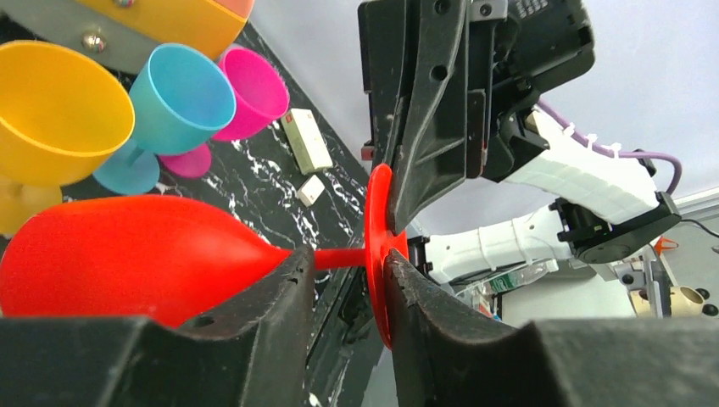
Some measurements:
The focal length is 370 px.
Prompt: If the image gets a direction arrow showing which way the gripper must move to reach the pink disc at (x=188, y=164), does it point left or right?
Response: left

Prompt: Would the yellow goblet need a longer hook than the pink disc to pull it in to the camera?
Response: no

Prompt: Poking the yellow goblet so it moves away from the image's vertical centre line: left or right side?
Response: right

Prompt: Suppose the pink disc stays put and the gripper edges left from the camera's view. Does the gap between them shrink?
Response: yes

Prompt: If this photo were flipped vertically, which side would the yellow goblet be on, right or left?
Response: left

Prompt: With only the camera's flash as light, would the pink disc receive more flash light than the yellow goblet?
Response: no

